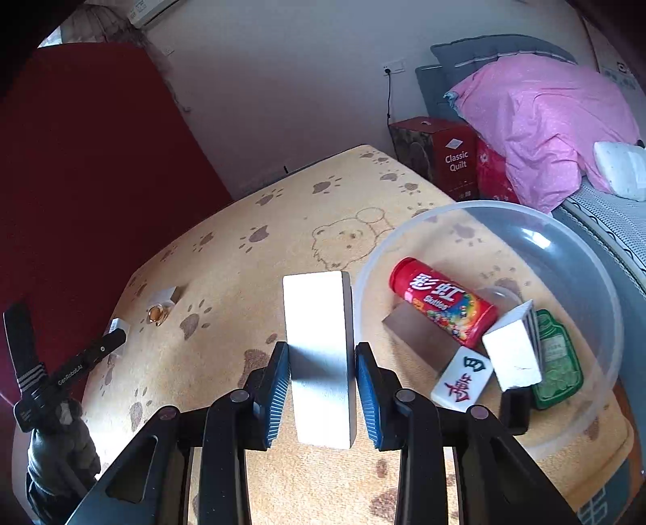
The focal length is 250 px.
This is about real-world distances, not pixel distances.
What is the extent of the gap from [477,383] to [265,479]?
163 millimetres

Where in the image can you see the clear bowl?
[598,283]

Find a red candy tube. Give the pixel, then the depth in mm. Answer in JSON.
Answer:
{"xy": [444, 301], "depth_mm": 155}

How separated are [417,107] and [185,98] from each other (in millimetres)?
1572

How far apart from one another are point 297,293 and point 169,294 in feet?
1.121

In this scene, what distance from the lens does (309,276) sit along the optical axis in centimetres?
11.3

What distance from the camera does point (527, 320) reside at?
0.356ft

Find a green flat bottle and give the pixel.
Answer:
(559,360)

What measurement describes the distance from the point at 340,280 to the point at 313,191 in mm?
360

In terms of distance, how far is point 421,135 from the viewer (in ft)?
3.453

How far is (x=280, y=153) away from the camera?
1498 millimetres

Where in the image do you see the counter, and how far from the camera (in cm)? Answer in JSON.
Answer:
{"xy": [242, 283], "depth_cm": 31.3}

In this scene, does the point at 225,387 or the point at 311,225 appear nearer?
the point at 225,387

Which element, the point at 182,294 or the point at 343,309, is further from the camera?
the point at 182,294

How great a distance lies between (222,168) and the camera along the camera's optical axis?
4.959 ft

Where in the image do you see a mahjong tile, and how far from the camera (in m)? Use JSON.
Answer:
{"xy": [462, 380], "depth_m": 0.127}

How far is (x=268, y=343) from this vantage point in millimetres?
230

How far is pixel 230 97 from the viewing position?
1182mm

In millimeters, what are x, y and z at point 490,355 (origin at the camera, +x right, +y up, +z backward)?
(98, -42, -119)

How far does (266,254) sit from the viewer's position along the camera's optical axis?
1.105ft

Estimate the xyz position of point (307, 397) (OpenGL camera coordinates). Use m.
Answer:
(-0.008, -0.054, -0.112)

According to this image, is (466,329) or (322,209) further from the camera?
(322,209)

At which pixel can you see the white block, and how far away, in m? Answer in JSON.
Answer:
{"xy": [321, 355], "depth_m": 0.109}
